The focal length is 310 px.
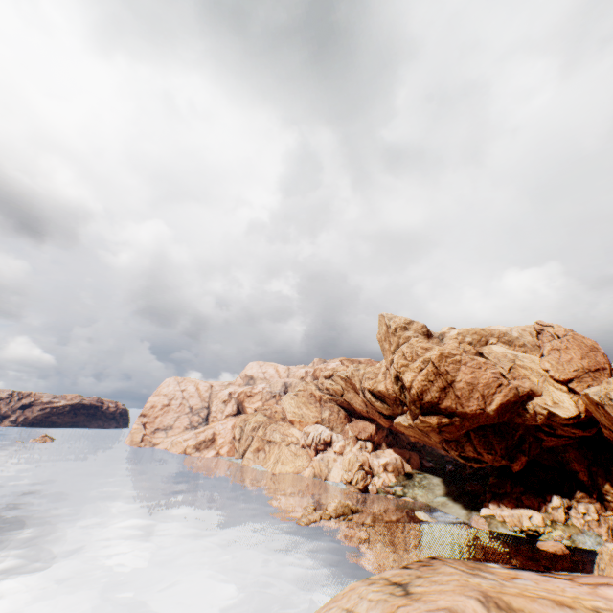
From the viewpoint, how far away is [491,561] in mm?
44656

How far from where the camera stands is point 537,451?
63719 mm

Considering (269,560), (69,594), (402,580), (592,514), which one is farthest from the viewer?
(592,514)

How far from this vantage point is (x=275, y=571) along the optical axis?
36.9 m

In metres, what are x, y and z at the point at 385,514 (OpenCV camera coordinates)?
(15.82, 41.72, 61.38)

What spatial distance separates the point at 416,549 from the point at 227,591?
2962 cm

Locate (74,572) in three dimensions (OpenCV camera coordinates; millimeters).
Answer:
(-25079, 28698, 33094)

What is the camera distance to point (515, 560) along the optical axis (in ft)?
150

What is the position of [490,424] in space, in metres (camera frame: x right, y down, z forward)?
(37.54, 24.08, 62.41)

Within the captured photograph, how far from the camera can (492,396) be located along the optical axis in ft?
183

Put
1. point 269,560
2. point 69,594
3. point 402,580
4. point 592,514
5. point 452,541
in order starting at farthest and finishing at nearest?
1. point 592,514
2. point 452,541
3. point 269,560
4. point 69,594
5. point 402,580

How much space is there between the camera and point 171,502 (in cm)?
5747

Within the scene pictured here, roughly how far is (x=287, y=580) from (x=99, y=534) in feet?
89.5

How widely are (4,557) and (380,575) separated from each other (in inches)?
1971

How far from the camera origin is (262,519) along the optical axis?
52969mm

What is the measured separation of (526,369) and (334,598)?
230 ft

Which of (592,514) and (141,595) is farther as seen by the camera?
(592,514)

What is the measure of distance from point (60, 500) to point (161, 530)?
23000mm

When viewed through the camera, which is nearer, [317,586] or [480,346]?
[317,586]

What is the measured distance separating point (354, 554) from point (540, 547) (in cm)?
3396

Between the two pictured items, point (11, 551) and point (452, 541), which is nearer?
point (11, 551)

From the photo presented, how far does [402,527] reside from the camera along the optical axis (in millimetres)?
55375

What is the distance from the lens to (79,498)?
55250mm
